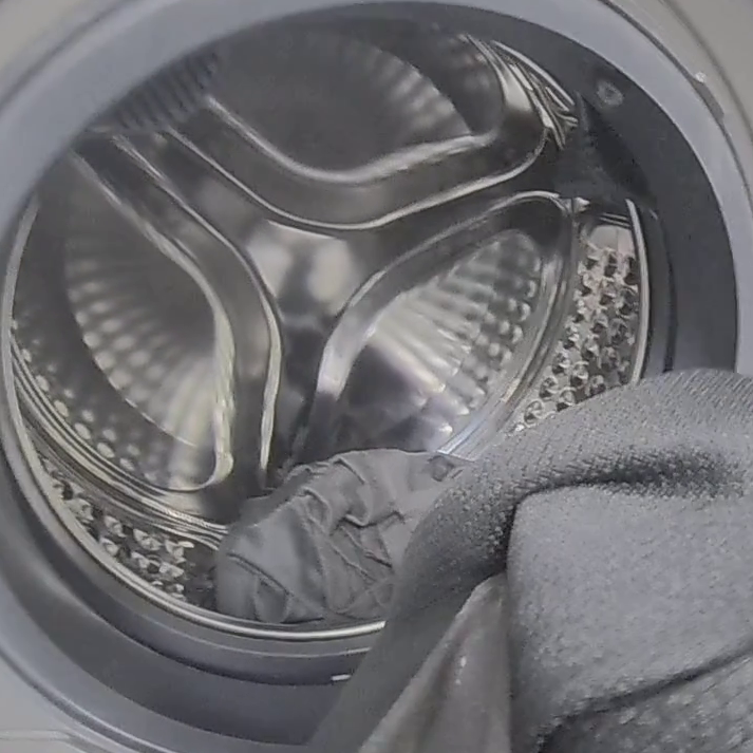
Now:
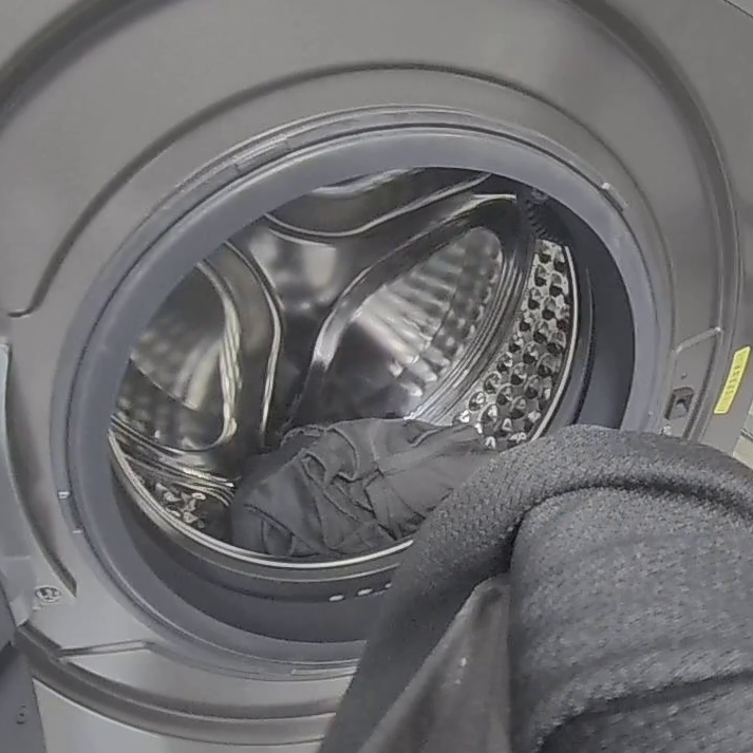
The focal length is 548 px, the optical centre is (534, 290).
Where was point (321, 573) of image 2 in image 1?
[322, 645]
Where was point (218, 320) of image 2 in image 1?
[207, 332]
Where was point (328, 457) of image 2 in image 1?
[332, 495]
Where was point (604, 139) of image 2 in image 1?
[692, 18]
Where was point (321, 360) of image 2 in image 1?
[330, 386]
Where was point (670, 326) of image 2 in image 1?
out of view
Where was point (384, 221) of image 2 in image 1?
[402, 216]
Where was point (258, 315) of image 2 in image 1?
[255, 328]
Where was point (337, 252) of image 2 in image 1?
[347, 253]
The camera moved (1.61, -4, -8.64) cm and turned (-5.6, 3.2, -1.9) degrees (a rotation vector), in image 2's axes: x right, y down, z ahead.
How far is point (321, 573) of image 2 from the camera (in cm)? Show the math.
Same point in image 1: (322, 645)
Lens distortion: too large to triangulate
Estimated depth ≈ 33.5 cm
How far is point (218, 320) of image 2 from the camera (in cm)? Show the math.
Same point in image 1: (207, 332)
Lens distortion: too large to triangulate
Estimated depth ≈ 45.0 cm
